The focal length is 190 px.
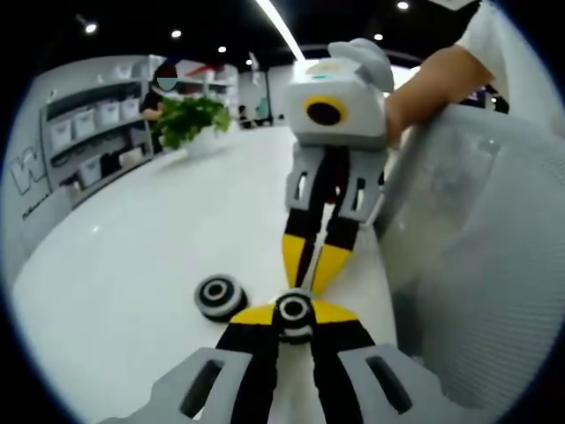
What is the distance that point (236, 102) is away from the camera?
362.4 centimetres

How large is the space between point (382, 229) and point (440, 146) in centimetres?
14.2

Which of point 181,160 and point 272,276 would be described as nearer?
point 272,276

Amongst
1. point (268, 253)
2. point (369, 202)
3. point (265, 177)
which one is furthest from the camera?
point (265, 177)

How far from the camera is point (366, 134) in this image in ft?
0.374

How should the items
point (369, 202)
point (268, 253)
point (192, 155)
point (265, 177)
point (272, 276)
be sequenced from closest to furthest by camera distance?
point (369, 202) → point (272, 276) → point (268, 253) → point (265, 177) → point (192, 155)

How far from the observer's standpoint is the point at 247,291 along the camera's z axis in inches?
6.27

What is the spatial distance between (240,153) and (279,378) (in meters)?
0.707

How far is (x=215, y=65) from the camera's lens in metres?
2.770

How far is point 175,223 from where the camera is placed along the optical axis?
0.269m

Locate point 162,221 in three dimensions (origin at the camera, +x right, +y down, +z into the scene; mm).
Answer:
(-222, 7, 277)

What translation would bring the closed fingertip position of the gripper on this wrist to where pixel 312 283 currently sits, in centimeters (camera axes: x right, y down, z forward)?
(1.4, -0.8, 2.2)

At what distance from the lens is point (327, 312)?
0.094 meters

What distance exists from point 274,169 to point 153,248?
0.333 metres

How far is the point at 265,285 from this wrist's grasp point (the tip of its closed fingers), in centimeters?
5.5

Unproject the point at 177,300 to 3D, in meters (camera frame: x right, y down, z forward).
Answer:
(-0.108, 0.081, 0.146)

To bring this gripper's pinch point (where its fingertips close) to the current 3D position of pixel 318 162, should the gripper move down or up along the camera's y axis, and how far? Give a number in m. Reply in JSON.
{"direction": "up", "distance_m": 0.104}

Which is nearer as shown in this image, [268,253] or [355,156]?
[355,156]

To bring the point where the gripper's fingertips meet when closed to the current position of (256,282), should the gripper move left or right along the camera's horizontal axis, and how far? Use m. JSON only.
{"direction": "left", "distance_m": 0.034}

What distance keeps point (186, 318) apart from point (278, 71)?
554.1cm

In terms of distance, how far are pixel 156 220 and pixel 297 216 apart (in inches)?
11.13

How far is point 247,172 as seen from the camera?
0.450 meters

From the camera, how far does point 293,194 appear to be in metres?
0.156

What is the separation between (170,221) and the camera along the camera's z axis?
0.277 metres

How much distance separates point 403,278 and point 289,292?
14.2cm

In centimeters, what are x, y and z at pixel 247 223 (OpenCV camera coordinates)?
(-5.7, 0.9, 25.4)

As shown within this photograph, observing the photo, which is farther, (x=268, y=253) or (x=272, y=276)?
(x=268, y=253)
